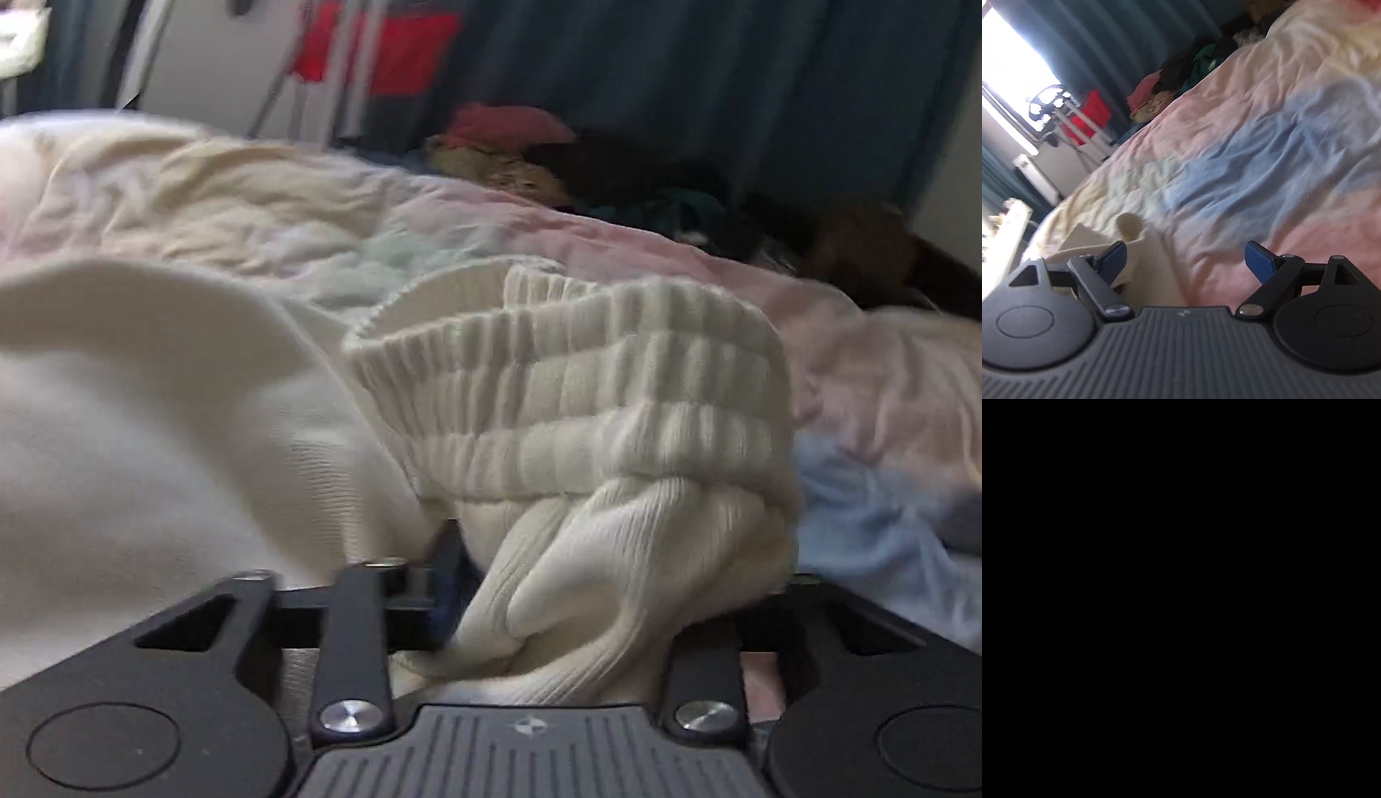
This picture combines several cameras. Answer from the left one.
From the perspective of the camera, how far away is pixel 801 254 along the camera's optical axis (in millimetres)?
1472

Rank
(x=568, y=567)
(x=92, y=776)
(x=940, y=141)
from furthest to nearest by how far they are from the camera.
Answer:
(x=940, y=141)
(x=568, y=567)
(x=92, y=776)

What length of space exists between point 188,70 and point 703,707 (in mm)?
1958

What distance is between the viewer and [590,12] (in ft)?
4.479

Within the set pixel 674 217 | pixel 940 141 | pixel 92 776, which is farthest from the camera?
pixel 940 141

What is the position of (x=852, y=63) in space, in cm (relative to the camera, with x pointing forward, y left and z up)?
(136.6, -106.2, 100.5)

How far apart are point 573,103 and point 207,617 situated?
166.4cm

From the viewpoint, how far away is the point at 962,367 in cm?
53.8

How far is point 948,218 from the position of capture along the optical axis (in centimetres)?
140.6

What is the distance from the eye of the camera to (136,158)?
0.439 meters

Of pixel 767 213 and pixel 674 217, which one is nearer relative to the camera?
pixel 674 217

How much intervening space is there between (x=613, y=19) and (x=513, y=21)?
0.880 ft

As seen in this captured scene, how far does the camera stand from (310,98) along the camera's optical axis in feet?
3.623

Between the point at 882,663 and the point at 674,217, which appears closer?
the point at 882,663

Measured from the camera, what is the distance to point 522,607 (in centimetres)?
8.9

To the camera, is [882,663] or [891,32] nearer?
[882,663]

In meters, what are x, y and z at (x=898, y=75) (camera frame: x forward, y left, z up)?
(1.360, -1.245, 1.005)

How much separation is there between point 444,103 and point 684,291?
1.623 m

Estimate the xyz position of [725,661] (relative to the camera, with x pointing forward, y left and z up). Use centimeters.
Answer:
(6.9, -3.0, -3.4)

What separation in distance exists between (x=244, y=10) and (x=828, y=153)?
178.3cm

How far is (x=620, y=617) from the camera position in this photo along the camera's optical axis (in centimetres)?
7.8

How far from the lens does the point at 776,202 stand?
5.131ft

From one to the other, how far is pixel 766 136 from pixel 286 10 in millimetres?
1413
